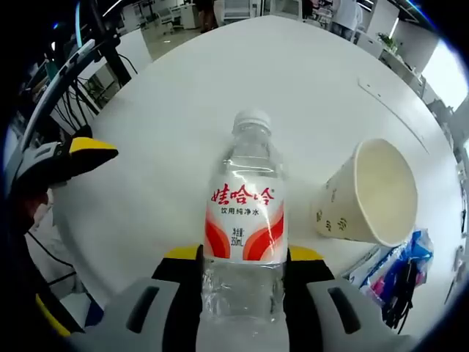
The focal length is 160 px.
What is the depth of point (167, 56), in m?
0.247
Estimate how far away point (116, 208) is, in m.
0.132
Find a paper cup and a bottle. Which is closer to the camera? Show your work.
Paper cup: pixel (367, 203), depth ≈ 10.3 cm
Bottle: pixel (246, 236), depth ≈ 7.4 cm
Compare the depths: 7.4 < 10.3
Answer: bottle
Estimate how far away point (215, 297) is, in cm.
6.6
